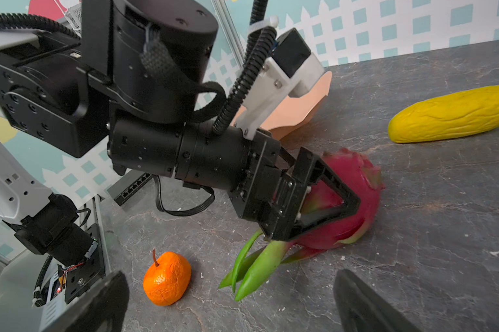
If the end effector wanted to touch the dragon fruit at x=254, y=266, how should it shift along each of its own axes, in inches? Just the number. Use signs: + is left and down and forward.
-1, 3, 3
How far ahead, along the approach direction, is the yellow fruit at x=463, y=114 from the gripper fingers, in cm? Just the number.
18
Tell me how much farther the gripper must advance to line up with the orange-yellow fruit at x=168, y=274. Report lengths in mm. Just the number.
119
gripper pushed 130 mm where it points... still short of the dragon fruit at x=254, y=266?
No
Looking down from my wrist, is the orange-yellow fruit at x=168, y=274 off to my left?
Yes
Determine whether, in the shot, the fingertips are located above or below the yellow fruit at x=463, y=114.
Below
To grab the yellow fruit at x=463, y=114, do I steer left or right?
right
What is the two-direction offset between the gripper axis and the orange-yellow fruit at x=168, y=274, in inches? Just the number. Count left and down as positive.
3, 6
